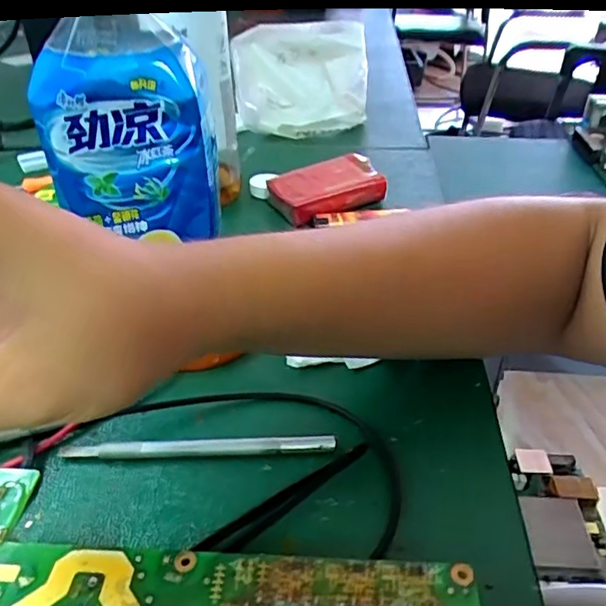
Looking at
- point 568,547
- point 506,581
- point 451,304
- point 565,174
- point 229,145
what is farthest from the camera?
point 568,547

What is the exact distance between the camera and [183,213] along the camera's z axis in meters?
0.370

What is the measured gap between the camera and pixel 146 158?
34.4cm

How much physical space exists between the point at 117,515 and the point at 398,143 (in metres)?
0.465

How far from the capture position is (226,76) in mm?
440

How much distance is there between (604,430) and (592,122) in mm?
817

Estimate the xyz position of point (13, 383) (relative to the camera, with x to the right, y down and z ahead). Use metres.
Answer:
(-0.077, 0.021, 0.153)

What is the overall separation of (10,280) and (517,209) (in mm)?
257

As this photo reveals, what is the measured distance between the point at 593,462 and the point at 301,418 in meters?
1.183

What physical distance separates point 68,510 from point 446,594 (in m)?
0.167

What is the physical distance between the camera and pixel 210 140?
0.363 m

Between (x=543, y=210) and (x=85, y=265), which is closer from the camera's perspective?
(x=85, y=265)

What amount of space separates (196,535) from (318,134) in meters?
0.473

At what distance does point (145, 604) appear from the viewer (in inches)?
7.44

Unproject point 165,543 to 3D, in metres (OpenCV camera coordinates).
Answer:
(-0.059, 0.103, 0.246)

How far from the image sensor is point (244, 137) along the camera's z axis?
0.618 m

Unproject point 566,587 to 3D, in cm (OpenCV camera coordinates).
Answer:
(18.3, 19.8, 39.8)

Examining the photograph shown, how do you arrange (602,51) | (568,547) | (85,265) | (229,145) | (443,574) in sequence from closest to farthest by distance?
(85,265)
(443,574)
(229,145)
(568,547)
(602,51)

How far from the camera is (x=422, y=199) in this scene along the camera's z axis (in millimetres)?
540

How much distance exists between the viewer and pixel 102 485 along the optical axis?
26.7 centimetres

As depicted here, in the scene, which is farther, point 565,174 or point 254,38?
point 565,174

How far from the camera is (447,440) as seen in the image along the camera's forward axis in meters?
0.289
